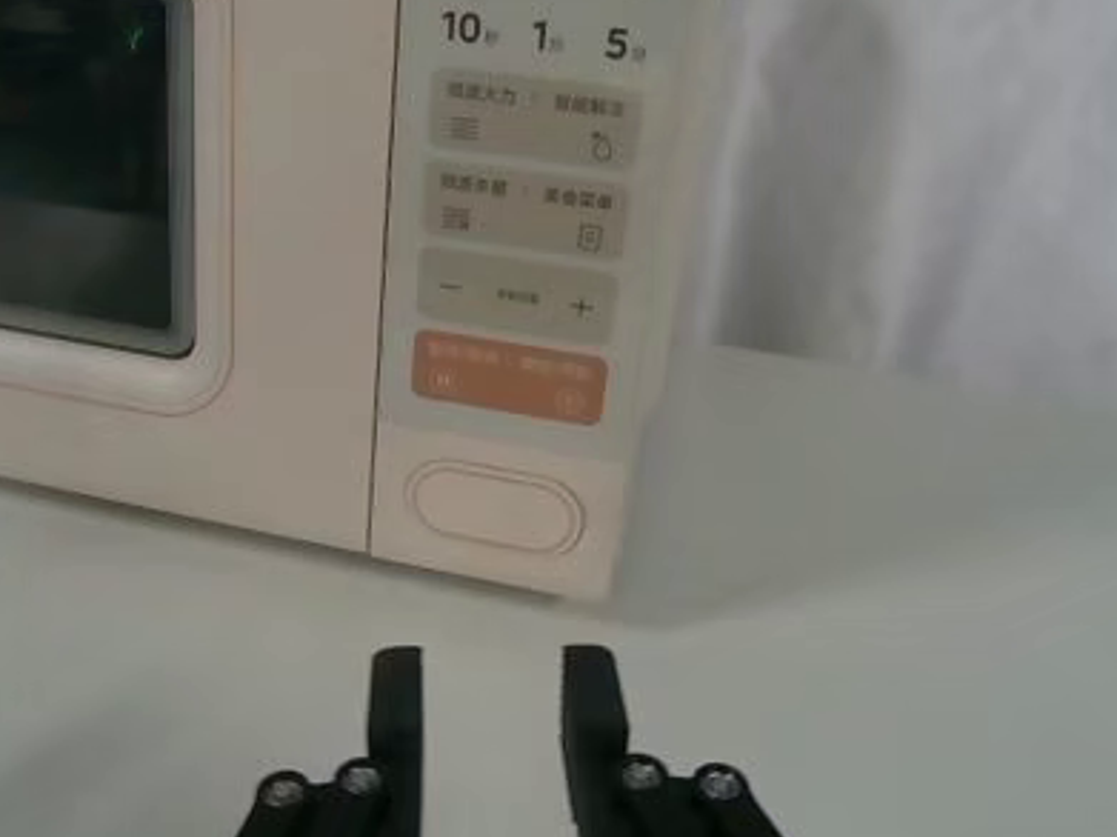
<question>If you measured the button at [498, 495] with a tape, what would you get along its longest side? Use a full sentence.</question>
<answer>The object referred to as the button at [498, 495] is roughly 5.5 centimeters long.</answer>
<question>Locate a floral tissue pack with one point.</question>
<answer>I don't see the floral tissue pack anywhere in the frame.</answer>
